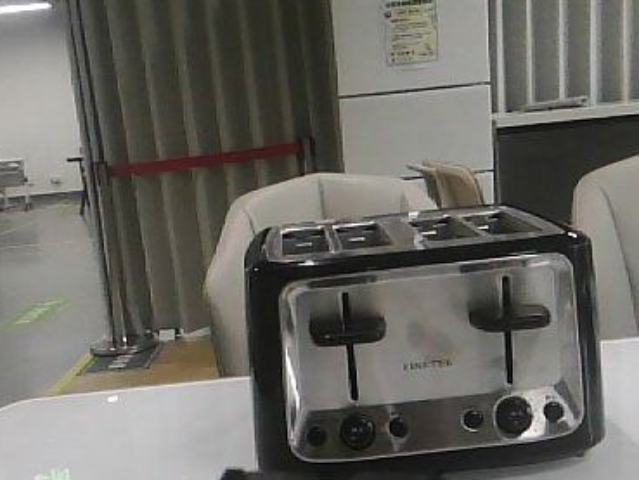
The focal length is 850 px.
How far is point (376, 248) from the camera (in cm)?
60.2
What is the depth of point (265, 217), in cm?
140.6
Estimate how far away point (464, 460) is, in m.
0.607
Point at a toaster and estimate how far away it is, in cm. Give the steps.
Location: (425, 340)
Edges: (251, 357), (595, 326)
Size in pixels = sqrt((595 - 251)**2 + (357 - 326)**2) = 345 px
Actual size ~ 24.3 cm
Depth = focal length * actual size / size in pixels = 850 * 24.3 / 345 = 59.9 cm
